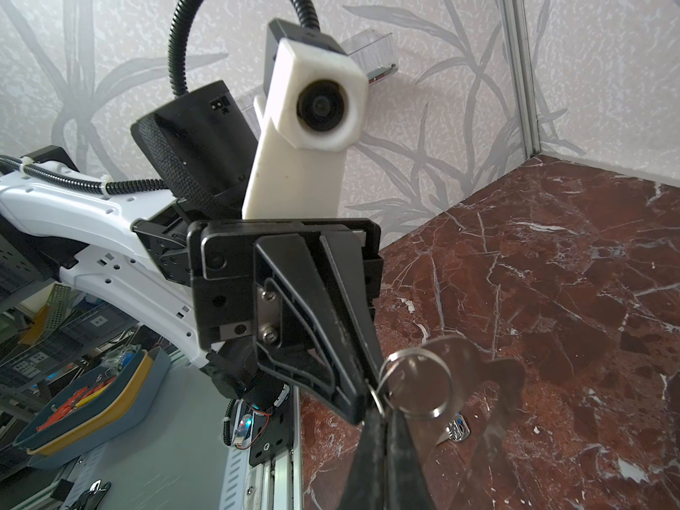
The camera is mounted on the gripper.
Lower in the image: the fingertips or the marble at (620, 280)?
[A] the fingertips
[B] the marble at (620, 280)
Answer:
A
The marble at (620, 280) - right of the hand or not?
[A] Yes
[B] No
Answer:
A
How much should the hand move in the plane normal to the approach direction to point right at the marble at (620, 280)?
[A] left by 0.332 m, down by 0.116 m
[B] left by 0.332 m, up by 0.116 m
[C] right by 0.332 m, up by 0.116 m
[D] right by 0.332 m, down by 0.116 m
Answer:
D
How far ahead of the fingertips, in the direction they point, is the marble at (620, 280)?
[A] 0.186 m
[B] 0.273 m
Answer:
B
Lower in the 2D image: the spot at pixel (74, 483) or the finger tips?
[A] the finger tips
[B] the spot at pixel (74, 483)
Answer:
B
